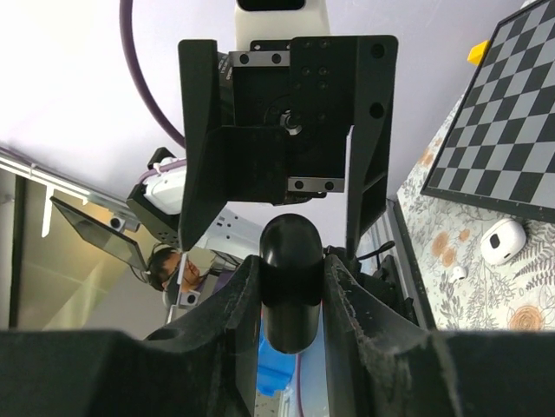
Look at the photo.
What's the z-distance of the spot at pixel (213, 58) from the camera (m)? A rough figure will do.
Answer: Around 0.21 m.
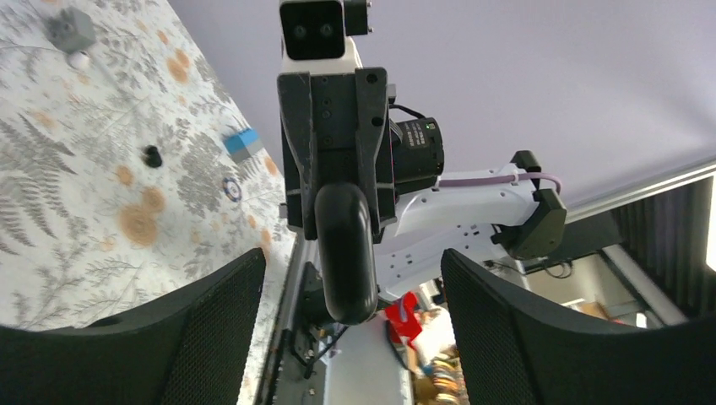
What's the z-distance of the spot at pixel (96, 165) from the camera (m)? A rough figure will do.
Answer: Around 0.35 m.
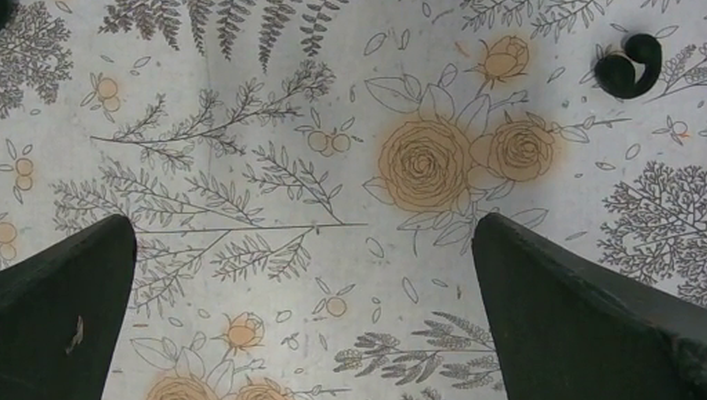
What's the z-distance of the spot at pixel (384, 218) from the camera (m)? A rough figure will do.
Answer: Around 0.27 m.
